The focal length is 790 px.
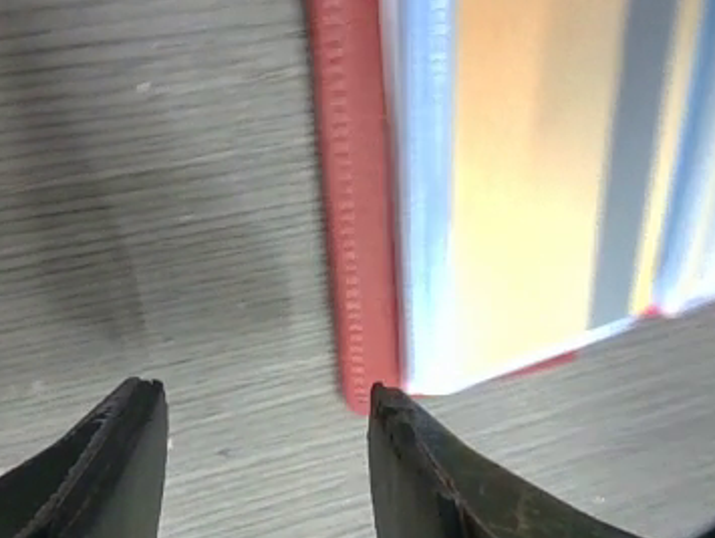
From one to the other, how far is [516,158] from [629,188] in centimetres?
3.1

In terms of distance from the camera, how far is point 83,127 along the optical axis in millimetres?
129

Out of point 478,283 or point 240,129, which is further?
point 478,283

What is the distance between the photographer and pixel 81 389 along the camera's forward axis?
152mm

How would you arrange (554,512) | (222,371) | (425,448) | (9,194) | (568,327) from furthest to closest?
(568,327)
(222,371)
(9,194)
(425,448)
(554,512)

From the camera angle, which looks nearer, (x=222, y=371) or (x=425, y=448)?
(x=425, y=448)

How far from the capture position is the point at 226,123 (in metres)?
0.139

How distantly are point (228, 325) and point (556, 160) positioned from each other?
7.3 cm

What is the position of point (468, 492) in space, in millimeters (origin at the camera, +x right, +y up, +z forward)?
(12, -25, 90)

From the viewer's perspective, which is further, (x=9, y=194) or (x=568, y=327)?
(x=568, y=327)

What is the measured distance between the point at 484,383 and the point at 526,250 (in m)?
0.044

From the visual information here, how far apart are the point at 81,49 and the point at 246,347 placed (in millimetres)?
69

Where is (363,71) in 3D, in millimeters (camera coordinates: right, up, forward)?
(1, 35, 141)

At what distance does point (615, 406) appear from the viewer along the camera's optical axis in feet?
0.742

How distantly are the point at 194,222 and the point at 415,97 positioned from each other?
46 mm

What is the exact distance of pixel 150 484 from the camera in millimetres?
121

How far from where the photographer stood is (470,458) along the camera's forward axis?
10.3 cm

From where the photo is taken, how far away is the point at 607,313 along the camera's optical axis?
0.626 ft

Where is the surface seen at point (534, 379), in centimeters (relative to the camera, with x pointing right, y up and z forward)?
(4.5, -2.9, 20.7)

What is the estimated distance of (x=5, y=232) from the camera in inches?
5.17

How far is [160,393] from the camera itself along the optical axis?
0.131m

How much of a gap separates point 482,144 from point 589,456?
4.70 inches

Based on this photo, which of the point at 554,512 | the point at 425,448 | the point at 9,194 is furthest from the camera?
the point at 9,194
